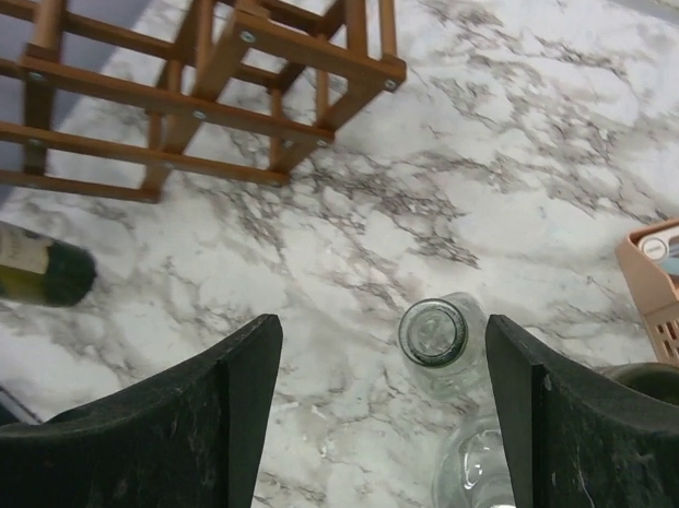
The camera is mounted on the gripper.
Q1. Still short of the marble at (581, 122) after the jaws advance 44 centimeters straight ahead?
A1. No.

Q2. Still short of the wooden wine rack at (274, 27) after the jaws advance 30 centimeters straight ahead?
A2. No.

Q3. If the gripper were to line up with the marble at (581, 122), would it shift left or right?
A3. Right.

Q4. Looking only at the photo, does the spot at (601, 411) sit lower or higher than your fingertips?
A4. Lower.

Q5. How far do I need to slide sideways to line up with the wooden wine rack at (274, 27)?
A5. Left 0.07 meters.

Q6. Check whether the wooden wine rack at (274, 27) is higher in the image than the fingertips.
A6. Yes.

